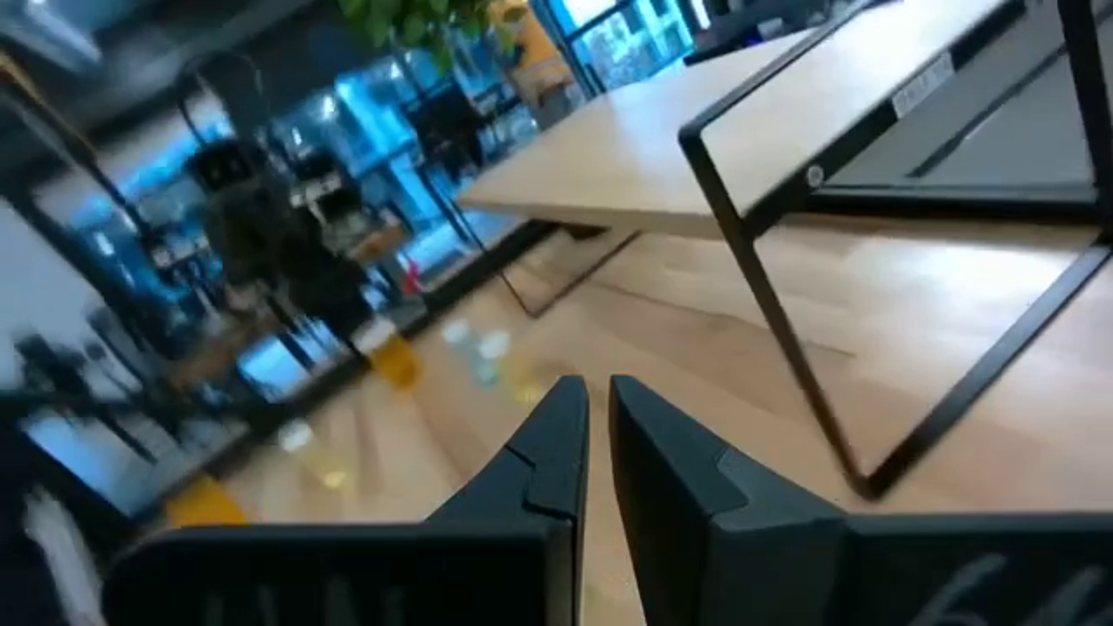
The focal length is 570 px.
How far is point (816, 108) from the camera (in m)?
0.225
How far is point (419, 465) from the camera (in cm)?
45.1
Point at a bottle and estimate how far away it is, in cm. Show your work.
Position in the image: (379, 341)
Edges: (374, 366), (406, 340)
Size in pixels = sqrt((406 - 374)**2 + (366 - 340)**2) = 41 px
True size ~ 4.4 cm
Depth = focal length * true size / size in pixels = 570 * 4.4 / 41 = 61.2 cm
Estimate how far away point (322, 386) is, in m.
0.725
